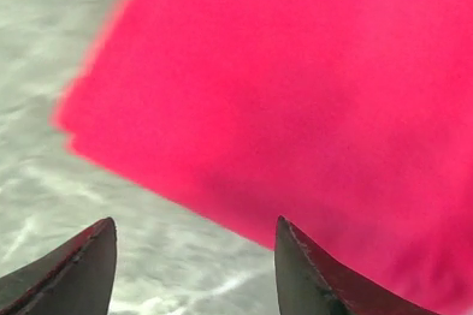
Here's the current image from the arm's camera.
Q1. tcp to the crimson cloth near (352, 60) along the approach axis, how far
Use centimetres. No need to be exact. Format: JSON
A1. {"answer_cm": 9}

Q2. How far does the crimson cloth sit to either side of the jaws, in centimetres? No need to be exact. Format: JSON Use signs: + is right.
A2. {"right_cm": 7}

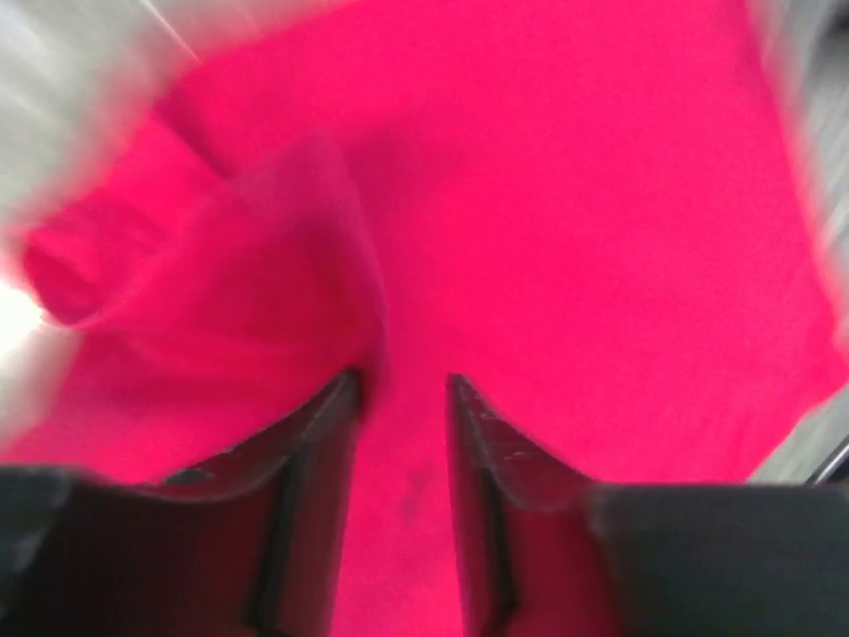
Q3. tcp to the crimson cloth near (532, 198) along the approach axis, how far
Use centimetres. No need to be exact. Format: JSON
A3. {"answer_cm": 15}

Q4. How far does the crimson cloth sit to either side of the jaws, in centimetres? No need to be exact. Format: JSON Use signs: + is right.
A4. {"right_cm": 6}

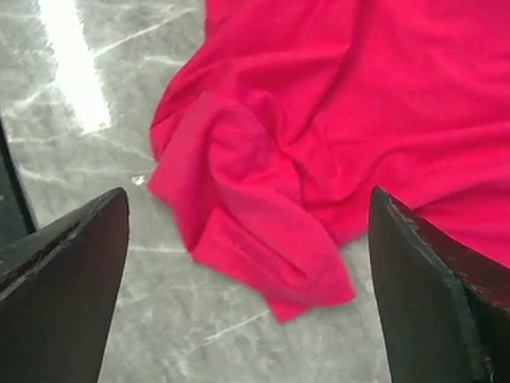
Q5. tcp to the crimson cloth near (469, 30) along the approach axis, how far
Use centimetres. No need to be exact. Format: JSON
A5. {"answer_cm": 22}

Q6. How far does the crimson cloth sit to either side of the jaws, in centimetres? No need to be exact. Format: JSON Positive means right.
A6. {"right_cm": 14}

